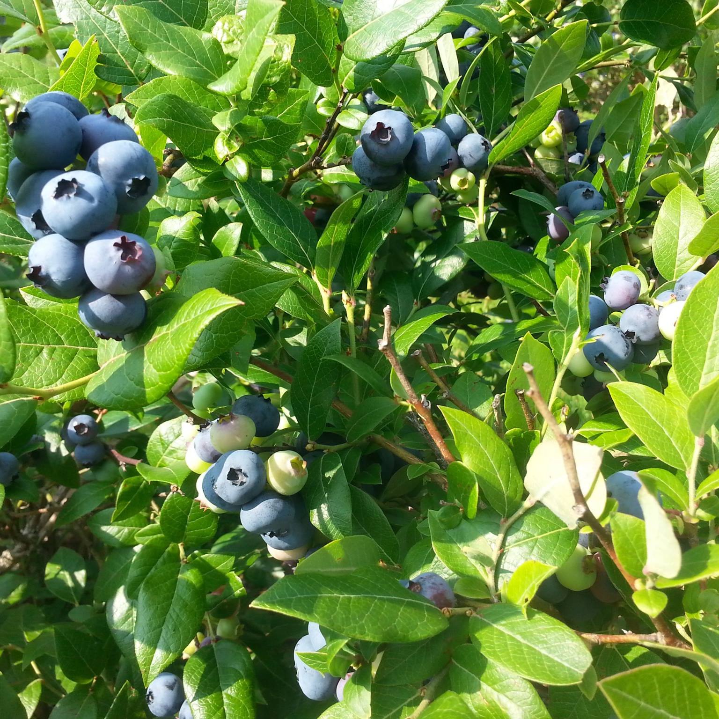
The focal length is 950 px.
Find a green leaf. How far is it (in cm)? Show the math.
Location: (356, 605)
Edge pixels: (265, 591), (446, 620)
Span in pixels = sqrt((446 - 265)^2 + (620 - 591)^2) = 183 px
True span ≈ 4.1 cm
Depth = focal length * true span / span in pixels = 950 * 4.1 / 183 = 21.3 cm
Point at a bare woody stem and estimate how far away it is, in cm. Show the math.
Location: (410, 390)
Edge pixels: (385, 308), (448, 463)
Span in pixels = sqrt((448 - 385)^2 + (463 - 308)^2) = 167 px
True span ≈ 4.2 cm
Depth = focal length * true span / span in pixels = 950 * 4.2 / 167 = 23.9 cm
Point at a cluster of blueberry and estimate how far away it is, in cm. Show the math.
Location: (83, 208)
Edge pixels: (52, 91), (117, 337)
Span in pixels = sqrt((117 - 52)^2 + (337 - 91)^2) = 254 px
True span ≈ 5.6 cm
Depth = focal length * true span / span in pixels = 950 * 5.6 / 254 = 20.9 cm
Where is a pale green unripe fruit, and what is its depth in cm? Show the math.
Location: (231, 433)
Edge pixels: (210, 439), (253, 426)
Span in pixels = sqrt((253 - 210)^2 + (439 - 426)^2) = 45 px
True span ≈ 1.3 cm
Depth = focal length * true span / span in pixels = 950 * 1.3 / 45 = 27.4 cm
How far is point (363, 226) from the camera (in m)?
0.294
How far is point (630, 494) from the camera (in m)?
0.226
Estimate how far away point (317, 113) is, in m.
0.309
